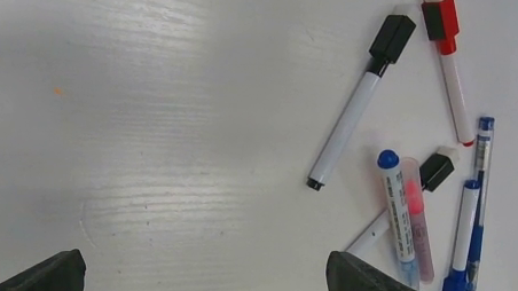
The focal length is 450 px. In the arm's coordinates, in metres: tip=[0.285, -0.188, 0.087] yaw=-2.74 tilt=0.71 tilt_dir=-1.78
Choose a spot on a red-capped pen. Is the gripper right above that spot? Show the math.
Red-capped pen: pixel (439, 6)
Spot straight below the gripper: (138, 198)
Error right in the picture ≈ 0.171 m
Error up in the picture ≈ 0.090 m
Picture right, in the arm's axes = (cos(yaw), sin(yaw)) = (cos(-2.74), sin(-2.74)) = (-0.920, -0.391)
Picture up, in the arm's axes = (-sin(yaw), cos(yaw)) = (0.391, -0.920)
Move = error right × picture right + error up × picture up = 0.171 × (-0.920, -0.391) + 0.090 × (0.391, -0.920) = (-0.122, -0.150) m
New position = tip + move = (0.285, -0.188) + (-0.122, -0.150) = (0.163, -0.338) m
Distance to move = √((-0.122)² + (-0.150)²) = 0.193 m
Lined up (within 0.02 m)? 0.193 ≥ 0.02, so no
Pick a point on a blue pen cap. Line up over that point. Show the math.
Blue pen cap: pixel (387, 160)
Spot straight below the gripper: (138, 198)
Error right in the picture ≈ 0.133 m
Error up in the picture ≈ 0.010 m
Picture right, in the arm's axes = (cos(yaw), sin(yaw)) = (cos(-2.74), sin(-2.74)) = (-0.920, -0.391)
Picture up, in the arm's axes = (-sin(yaw), cos(yaw)) = (0.391, -0.920)
Move = error right × picture right + error up × picture up = 0.133 × (-0.920, -0.391) + 0.010 × (0.391, -0.920) = (-0.118, -0.061) m
New position = tip + move = (0.285, -0.188) + (-0.118, -0.061) = (0.167, -0.249) m
Distance to move = √((-0.118)² + (-0.061)²) = 0.133 m
Lined up before the move (within 0.02 m)? 0.133 ≥ 0.02, so no
